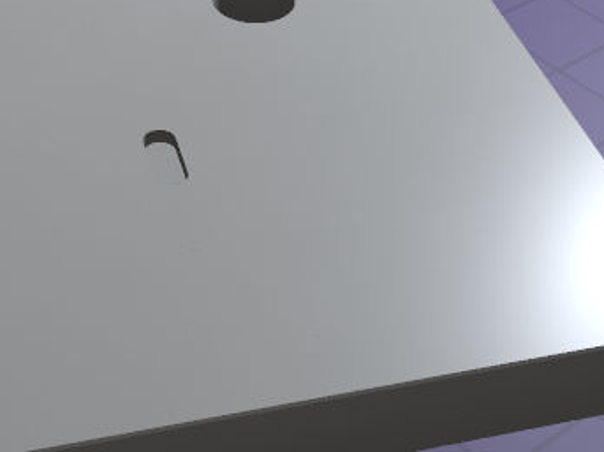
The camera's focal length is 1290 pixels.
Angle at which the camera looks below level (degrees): 42
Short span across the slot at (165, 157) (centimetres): 0.7
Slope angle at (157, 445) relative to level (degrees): 90
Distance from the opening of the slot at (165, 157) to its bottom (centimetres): 0.3
